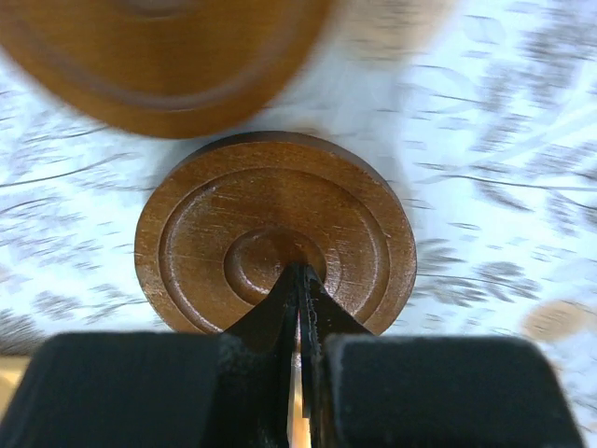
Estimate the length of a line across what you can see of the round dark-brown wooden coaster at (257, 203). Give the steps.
Actual span ~ 10.2 cm
Opposite edges: (137, 231), (412, 234)
Span in pixels = sqrt((412 - 137)**2 + (234 - 231)**2) = 275 px
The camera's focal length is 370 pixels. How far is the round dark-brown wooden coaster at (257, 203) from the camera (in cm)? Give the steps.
Depth = focal length * actual span / span in pixels = 370 * 10.2 / 275 = 13.7 cm
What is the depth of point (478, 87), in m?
0.115
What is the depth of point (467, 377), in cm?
3.1
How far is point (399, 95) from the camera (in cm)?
11.7
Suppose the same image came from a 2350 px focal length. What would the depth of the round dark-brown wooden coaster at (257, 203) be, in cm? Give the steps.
Depth = focal length * actual span / span in pixels = 2350 * 10.2 / 275 = 87.2 cm
